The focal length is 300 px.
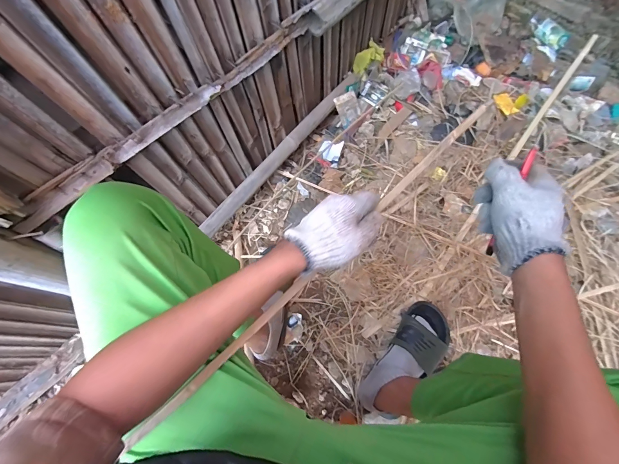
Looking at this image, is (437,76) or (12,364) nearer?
(12,364)

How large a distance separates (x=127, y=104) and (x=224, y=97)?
7.33 inches

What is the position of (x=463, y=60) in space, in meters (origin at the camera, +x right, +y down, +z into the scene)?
(0.508, -0.569, 0.998)

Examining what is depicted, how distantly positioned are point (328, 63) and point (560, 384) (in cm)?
87.9

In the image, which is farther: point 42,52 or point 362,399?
point 362,399

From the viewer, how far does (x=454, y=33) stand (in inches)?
39.92

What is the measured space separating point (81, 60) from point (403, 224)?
2.484 feet

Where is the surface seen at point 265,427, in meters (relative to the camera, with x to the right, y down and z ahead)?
(-0.056, 0.248, 0.381)

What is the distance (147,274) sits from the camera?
369mm

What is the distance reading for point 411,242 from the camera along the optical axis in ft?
2.733

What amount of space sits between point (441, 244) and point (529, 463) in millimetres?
561

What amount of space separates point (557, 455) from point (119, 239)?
48.3cm

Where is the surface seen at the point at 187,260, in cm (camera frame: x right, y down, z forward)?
(-17.1, 4.0, 42.0)

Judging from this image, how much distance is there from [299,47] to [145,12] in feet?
1.259

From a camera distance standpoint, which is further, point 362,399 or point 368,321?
point 368,321

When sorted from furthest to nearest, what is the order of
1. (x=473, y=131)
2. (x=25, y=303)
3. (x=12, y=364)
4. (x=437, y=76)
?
(x=437, y=76)
(x=473, y=131)
(x=12, y=364)
(x=25, y=303)

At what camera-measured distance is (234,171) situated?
2.638 feet

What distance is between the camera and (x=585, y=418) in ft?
0.828

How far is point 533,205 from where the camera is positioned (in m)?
0.317

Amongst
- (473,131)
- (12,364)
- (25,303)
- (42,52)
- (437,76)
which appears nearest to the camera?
(42,52)

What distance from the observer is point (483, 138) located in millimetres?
907

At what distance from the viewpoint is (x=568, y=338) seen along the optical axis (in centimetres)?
27.7

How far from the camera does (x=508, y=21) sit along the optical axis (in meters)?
1.051
